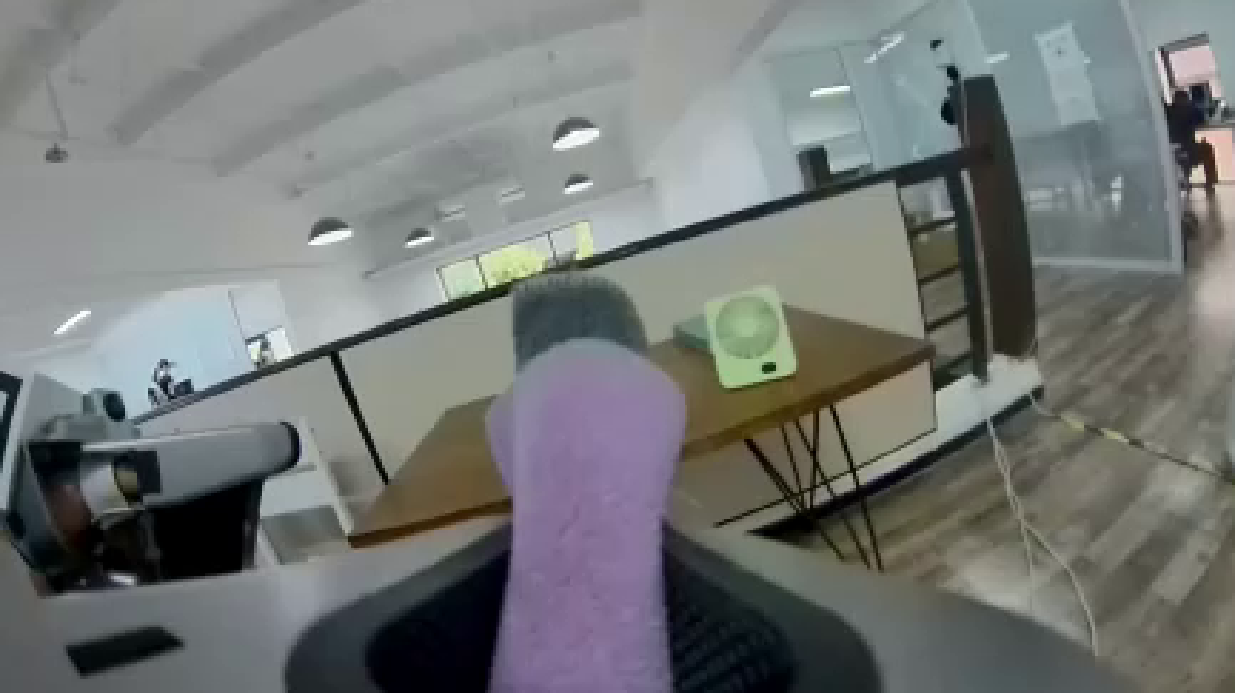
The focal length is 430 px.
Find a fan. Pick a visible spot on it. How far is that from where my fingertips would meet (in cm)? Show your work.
Where the fingertips would meet: at (572, 507), depth ≈ 10.7 cm
Fan: at (745, 335), depth ≈ 72.8 cm
Forward = object depth - fingertip depth = 72.8 - 10.7 = 62.1 cm
Right of the fingertips ≈ 26.3 cm
Down from the fingertips ≈ 0.0 cm
Straight-line distance = sqrt(forward^2 + right^2 + down^2) = sqrt(62.1^2 + 26.3^2 + 0.0^2) = 67.4 cm
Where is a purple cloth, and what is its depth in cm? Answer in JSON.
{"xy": [580, 540], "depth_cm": 7.3}
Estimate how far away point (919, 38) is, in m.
3.01
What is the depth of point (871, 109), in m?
3.68
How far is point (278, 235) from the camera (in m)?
5.17
